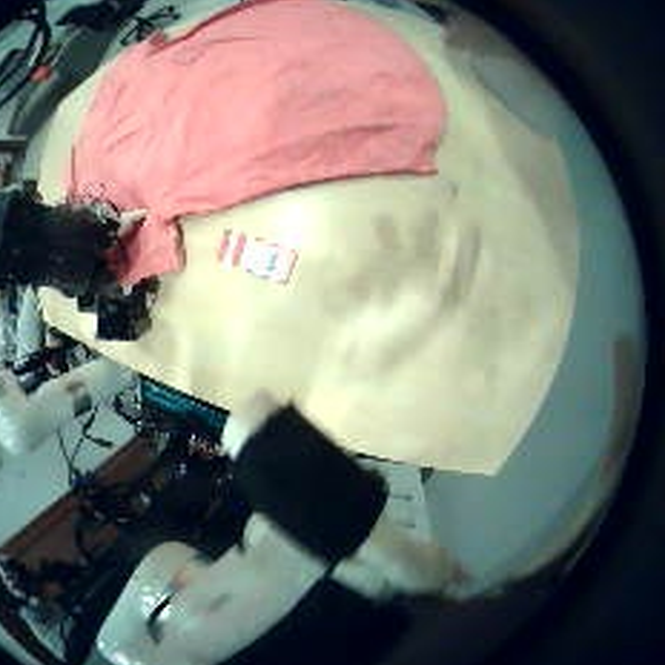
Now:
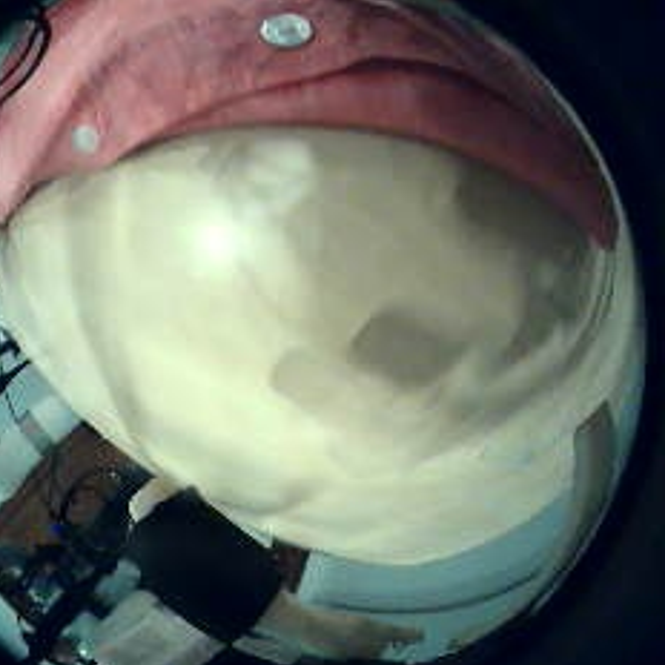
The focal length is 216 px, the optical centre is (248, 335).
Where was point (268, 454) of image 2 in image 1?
[305, 232]
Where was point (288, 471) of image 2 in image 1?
[321, 244]
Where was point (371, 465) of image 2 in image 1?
[358, 209]
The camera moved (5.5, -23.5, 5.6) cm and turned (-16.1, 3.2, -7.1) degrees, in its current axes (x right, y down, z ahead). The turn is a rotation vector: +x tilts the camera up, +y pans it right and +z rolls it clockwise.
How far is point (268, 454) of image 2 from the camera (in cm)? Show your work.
Same point in image 1: (305, 232)
Lens distortion: too large to triangulate
Depth ≈ 12.5 cm
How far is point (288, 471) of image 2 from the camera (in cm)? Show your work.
Same point in image 1: (321, 244)
Lens distortion: too large to triangulate
Depth ≈ 12.8 cm
